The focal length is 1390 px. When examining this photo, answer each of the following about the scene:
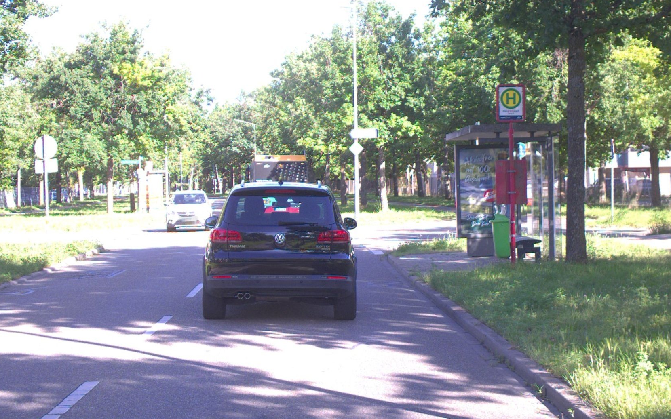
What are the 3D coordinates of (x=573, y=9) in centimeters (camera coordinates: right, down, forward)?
(381, -318, 2223)

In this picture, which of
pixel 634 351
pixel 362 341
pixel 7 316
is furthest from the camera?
pixel 7 316

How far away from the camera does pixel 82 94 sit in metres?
65.6

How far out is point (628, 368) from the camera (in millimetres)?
10226

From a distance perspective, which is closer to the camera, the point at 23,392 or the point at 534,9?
the point at 23,392

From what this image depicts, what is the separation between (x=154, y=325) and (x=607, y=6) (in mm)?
12239

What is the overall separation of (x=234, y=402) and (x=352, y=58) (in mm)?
51247

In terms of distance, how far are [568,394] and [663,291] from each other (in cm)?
887

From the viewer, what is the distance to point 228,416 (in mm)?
9391

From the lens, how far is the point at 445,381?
442 inches

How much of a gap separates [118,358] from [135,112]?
52795mm

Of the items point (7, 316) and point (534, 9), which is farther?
point (534, 9)

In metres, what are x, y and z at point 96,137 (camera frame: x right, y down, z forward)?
(-11.15, -3.31, 64.61)

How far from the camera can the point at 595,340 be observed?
12.3 m

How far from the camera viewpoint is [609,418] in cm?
871

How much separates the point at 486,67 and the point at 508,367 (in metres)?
56.2

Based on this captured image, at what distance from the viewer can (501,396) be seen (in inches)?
415

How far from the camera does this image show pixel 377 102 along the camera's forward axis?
60.2 meters

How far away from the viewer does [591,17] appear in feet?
73.9

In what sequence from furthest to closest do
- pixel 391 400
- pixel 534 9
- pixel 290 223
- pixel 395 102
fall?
1. pixel 395 102
2. pixel 534 9
3. pixel 290 223
4. pixel 391 400

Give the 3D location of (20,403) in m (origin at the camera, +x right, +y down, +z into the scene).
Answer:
(-2.32, 1.42, 10.17)

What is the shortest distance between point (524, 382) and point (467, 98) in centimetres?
6011
